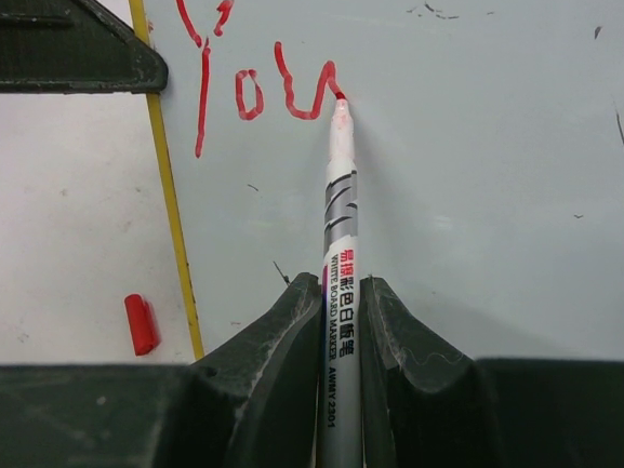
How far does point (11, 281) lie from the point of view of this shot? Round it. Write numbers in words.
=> thirty-eight centimetres
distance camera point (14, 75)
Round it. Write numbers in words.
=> seventeen centimetres
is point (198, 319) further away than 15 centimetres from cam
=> yes
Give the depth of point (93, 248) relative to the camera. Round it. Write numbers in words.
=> thirty-seven centimetres
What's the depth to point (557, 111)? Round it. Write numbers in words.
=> fourteen centimetres
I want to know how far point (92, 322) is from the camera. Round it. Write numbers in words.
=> thirty-four centimetres
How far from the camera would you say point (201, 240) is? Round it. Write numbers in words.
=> twenty-two centimetres
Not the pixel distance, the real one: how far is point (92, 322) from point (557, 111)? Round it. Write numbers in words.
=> thirty-two centimetres
